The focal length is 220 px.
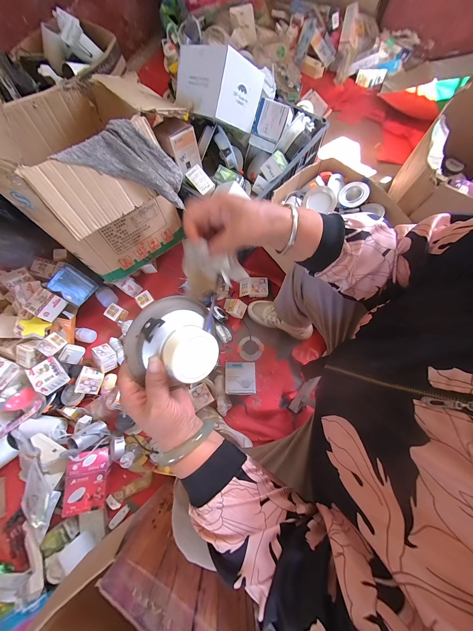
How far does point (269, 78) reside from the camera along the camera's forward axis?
68.9 centimetres

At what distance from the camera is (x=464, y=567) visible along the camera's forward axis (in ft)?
0.435

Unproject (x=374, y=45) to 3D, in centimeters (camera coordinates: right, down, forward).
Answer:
(67.5, -131.7, 109.8)

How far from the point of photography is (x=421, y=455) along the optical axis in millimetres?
167

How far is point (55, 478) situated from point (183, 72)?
1.214 metres

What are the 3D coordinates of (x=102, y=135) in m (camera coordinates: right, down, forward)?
(-0.291, -0.391, 0.489)

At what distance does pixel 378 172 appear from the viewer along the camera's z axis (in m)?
1.039

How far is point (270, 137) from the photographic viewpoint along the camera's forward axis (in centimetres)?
68.9

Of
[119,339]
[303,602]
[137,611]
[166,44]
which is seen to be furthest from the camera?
[166,44]

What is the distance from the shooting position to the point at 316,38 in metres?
1.205

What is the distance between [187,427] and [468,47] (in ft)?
6.551

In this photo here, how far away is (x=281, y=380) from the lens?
786 mm

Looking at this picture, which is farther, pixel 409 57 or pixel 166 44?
pixel 409 57

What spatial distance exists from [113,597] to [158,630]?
7.7 centimetres

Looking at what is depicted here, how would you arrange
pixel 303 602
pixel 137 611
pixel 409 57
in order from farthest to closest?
pixel 409 57, pixel 137 611, pixel 303 602

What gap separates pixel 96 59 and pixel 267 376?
4.895 ft

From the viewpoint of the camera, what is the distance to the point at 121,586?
322 mm

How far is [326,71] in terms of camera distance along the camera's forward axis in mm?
1209

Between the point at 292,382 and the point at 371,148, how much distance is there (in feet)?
3.757

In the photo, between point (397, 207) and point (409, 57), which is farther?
point (409, 57)

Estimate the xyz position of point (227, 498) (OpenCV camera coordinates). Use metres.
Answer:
(-0.010, 0.200, 0.246)

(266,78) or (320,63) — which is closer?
(266,78)

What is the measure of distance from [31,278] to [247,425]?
91.9cm
